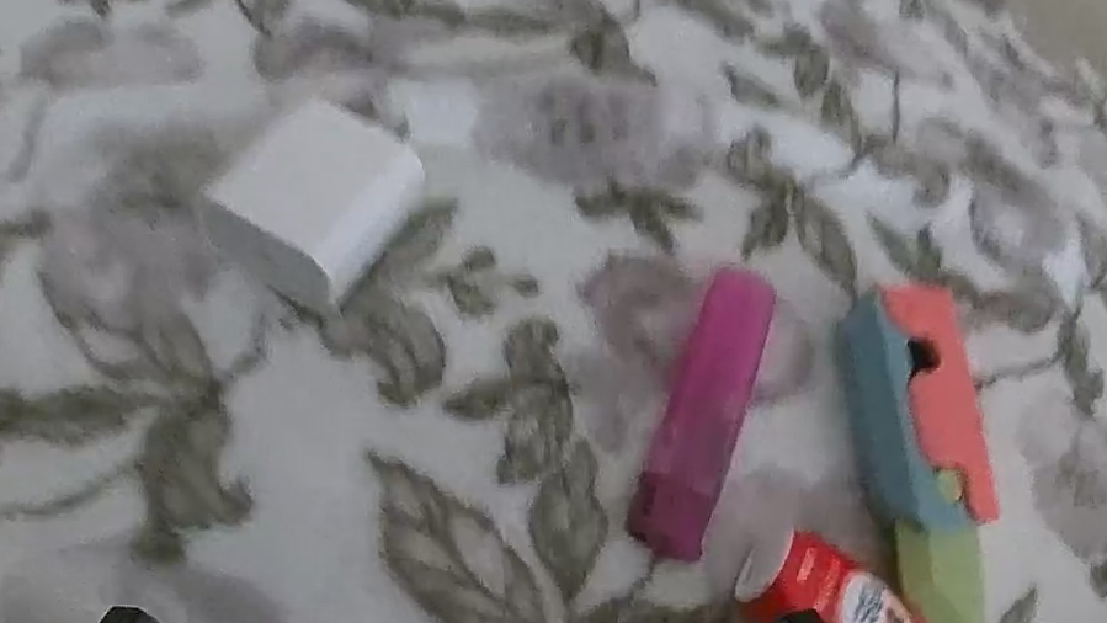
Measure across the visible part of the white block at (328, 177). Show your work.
Physical span ≈ 4.8 cm
Opposite edges: (253, 273), (371, 123)
Apparent span = sqrt((371 - 253)^2 + (273 - 123)^2) = 191 px
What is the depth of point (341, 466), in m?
0.175
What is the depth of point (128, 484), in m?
0.167
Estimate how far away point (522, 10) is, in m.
0.235
